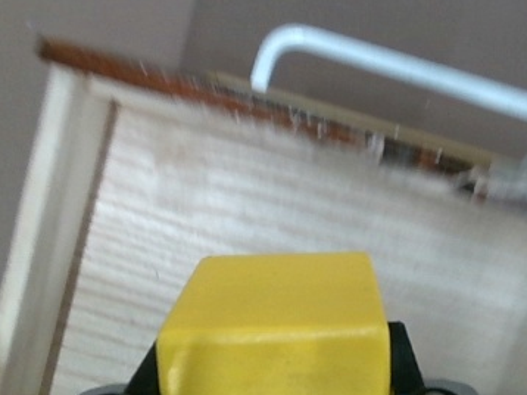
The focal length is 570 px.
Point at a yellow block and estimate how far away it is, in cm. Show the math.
Position in the image: (274, 342)
Edges: (159, 373), (389, 373)
Apparent size = 389 - 159 = 230 px
Physical size ≈ 4.9 cm
Distance from the camera = focal length × physical size / apparent size = 570 × 4.9 / 230 = 12.1 cm
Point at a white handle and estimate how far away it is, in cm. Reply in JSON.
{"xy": [433, 74], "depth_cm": 25.3}
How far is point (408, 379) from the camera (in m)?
0.125
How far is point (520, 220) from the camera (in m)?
0.296
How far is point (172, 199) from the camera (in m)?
0.296
